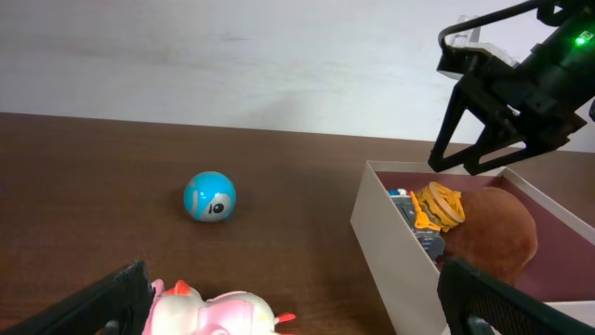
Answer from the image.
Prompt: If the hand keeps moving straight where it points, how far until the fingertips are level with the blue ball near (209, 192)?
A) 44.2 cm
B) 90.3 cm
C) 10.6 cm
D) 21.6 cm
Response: D

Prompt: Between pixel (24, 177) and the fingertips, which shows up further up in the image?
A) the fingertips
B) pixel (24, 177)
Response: B

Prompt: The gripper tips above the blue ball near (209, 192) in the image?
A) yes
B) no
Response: B

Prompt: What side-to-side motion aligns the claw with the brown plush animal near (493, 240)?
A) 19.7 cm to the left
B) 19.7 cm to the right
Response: B

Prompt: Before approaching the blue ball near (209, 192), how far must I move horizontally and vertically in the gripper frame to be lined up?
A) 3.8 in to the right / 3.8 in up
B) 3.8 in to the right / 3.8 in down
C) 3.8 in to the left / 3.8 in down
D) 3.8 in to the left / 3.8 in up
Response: C

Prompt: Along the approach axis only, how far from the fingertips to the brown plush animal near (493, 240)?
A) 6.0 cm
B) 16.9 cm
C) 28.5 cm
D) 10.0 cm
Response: B

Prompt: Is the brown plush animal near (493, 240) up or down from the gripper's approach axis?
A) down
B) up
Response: A

